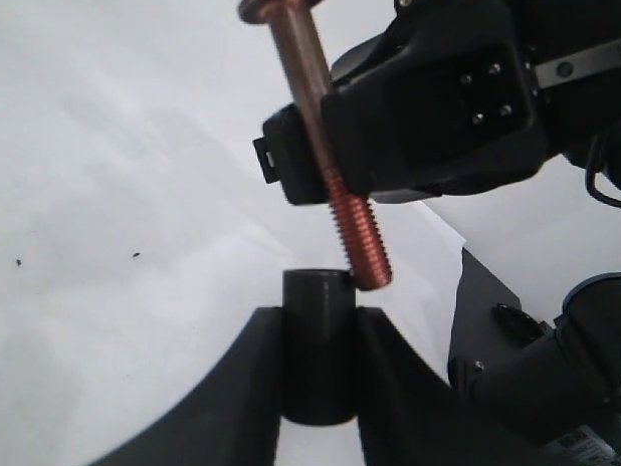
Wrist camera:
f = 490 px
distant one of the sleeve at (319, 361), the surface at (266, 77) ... the surface at (266, 77)
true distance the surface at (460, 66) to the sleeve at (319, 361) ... 7.9 centimeters
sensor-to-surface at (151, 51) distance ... 46.5 centimeters
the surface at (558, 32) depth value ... 13.1 centimeters
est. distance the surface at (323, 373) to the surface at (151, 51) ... 44.0 centimeters
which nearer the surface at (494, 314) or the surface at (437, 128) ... the surface at (437, 128)
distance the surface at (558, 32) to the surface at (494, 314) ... 48.8 centimeters
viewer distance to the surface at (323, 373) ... 10.4 centimeters
